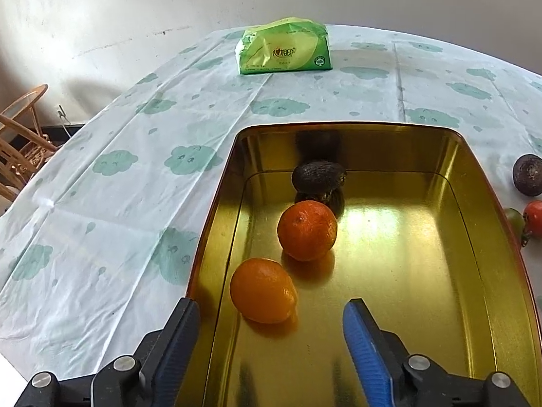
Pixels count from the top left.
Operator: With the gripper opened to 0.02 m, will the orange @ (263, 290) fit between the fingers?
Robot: nope
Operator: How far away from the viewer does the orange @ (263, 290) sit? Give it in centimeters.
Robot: 15.9 cm
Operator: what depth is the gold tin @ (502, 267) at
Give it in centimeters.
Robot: 13.8 cm
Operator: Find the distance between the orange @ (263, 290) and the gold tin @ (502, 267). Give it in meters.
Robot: 0.143 m
